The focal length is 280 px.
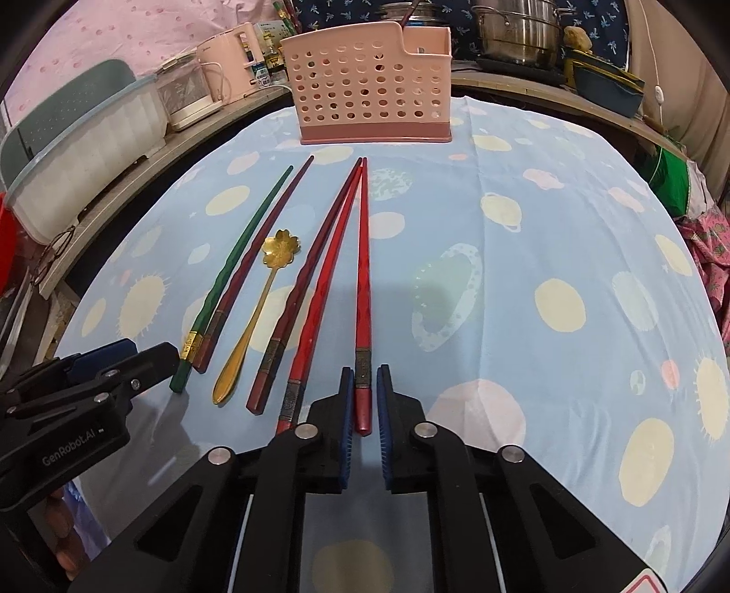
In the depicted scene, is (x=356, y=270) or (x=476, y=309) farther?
(x=356, y=270)

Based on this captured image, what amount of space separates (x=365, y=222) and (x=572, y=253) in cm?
14.7

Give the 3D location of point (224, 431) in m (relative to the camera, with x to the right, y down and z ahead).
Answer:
(-0.071, 0.062, 0.118)

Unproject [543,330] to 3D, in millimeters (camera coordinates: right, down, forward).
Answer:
(91, 12, 126)

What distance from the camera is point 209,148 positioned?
1.390 ft

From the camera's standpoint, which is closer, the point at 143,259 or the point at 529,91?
the point at 143,259

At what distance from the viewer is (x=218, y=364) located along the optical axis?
0.143 meters

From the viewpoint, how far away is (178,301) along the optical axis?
178mm

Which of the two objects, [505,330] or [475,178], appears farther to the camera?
[475,178]

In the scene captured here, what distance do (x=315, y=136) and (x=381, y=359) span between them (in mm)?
295

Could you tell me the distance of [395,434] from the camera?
0.258 feet

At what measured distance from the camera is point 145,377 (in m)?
0.104

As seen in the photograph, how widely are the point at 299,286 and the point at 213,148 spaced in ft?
1.567

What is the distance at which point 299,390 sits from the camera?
0.410ft

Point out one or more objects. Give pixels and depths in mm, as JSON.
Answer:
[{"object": "pink holder", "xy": [369, 87], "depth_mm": 234}]

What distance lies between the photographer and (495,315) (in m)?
0.136

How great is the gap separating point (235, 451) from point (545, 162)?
0.356m

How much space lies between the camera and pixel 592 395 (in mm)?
101
